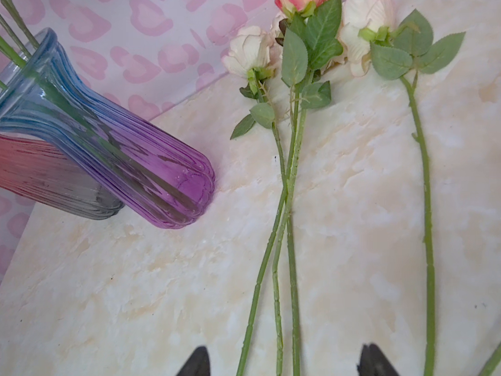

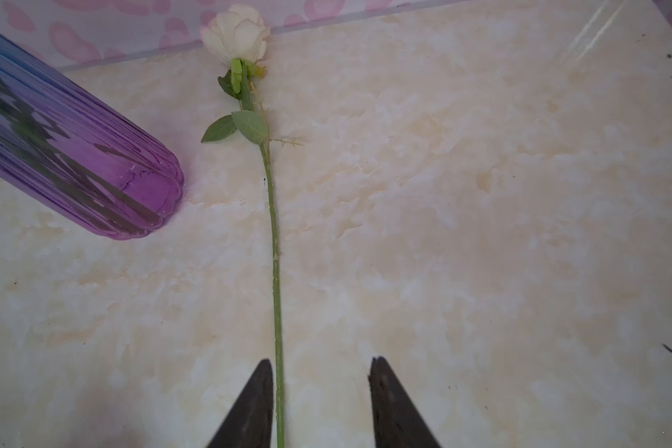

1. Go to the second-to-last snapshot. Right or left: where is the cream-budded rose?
Right
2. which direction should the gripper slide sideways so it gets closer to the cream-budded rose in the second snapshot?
Left
